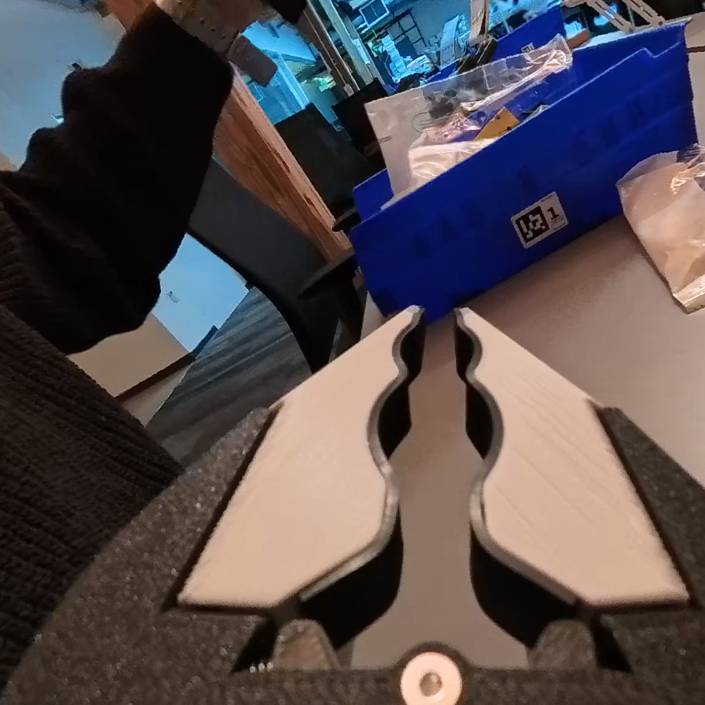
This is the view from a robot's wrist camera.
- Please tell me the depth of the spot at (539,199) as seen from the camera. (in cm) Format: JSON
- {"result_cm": 37.7}
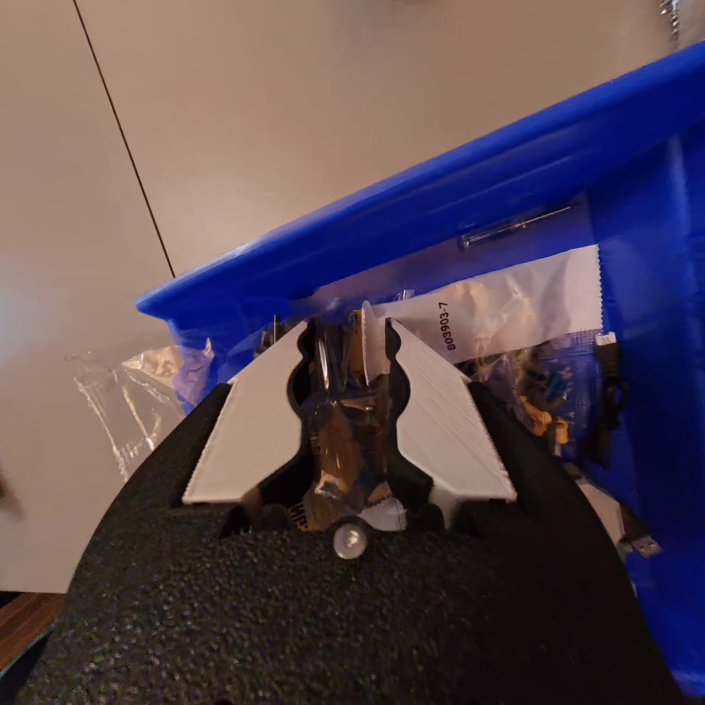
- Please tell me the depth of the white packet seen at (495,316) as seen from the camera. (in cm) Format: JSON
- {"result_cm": 16.6}
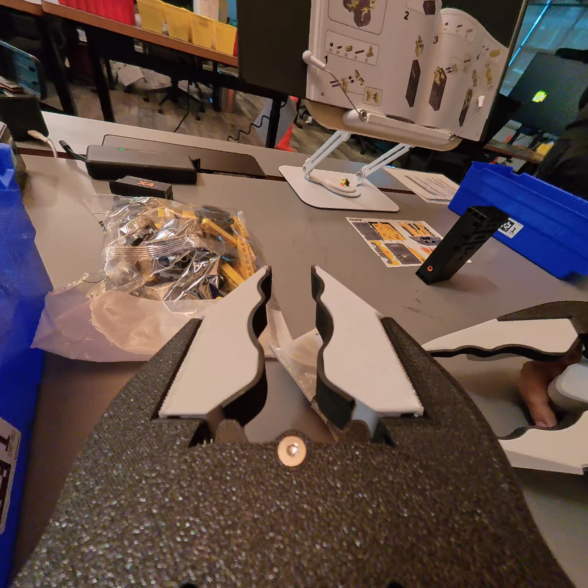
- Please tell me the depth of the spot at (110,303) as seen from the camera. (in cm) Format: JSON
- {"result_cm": 17.4}
